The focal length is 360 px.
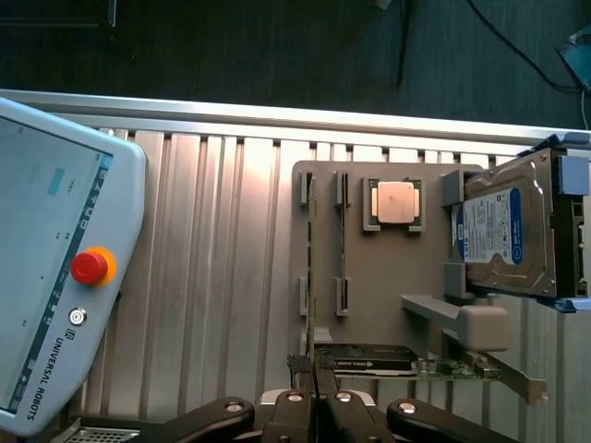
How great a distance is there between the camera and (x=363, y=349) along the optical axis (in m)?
0.33

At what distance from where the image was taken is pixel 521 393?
0.875 feet

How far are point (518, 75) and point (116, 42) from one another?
1.41 meters

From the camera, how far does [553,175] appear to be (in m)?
0.24

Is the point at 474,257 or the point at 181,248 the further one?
the point at 181,248

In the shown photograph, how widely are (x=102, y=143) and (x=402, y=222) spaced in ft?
1.01

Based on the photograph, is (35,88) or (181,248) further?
(35,88)

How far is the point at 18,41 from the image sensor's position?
4.108 feet

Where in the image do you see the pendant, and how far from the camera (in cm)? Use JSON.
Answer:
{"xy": [55, 232], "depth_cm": 35.1}

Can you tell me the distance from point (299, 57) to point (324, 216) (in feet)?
3.53

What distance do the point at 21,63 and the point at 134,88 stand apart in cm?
39.8

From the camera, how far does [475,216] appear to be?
33.1 cm

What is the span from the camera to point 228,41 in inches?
50.42

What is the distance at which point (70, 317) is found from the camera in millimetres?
340

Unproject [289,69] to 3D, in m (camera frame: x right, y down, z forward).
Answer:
(-0.019, -0.551, 1.278)

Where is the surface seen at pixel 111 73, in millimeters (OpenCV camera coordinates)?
(-638, -531, 1253)

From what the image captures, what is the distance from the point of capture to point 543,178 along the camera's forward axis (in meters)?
0.25

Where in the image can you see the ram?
[313, 277]

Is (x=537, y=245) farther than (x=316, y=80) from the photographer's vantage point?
No
